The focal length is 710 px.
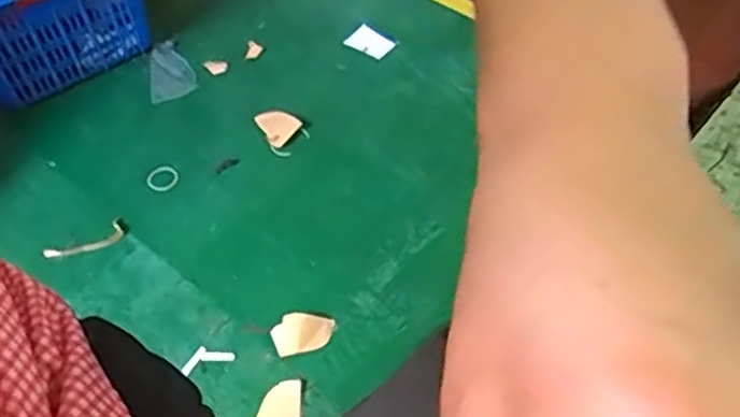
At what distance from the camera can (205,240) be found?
1.24 m

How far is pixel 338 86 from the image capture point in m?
1.50

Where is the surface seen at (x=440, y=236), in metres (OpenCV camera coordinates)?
(0.120, 0.048, 1.210)

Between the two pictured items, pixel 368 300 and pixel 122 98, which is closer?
pixel 368 300

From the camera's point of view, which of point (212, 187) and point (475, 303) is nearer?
point (475, 303)

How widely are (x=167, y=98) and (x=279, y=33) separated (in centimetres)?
29.8

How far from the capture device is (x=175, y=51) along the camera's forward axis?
1568 mm

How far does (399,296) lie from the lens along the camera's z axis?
1.14m

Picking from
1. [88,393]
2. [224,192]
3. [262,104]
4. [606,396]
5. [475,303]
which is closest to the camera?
[606,396]

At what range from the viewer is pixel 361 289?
45.26 inches

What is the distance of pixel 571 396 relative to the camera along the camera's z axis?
0.12 metres

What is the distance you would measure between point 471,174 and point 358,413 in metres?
1.12

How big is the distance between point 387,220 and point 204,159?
1.264 feet

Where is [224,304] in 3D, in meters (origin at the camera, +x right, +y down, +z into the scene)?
(-0.234, 0.155, 1.145)

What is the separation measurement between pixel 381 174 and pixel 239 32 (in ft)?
1.78

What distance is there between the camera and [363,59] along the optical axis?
1.54 metres

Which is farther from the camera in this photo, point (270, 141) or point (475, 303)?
point (270, 141)

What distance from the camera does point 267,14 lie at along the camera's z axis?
1.65m

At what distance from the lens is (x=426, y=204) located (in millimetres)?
1264

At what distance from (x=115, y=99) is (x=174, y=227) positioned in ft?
1.24

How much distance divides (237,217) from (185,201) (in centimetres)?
10.5

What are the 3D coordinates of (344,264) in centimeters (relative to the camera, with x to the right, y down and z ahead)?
(-4.2, 9.5, 119.4)

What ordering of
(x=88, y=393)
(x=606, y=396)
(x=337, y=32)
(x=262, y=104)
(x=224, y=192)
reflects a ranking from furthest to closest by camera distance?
(x=337, y=32)
(x=262, y=104)
(x=224, y=192)
(x=88, y=393)
(x=606, y=396)
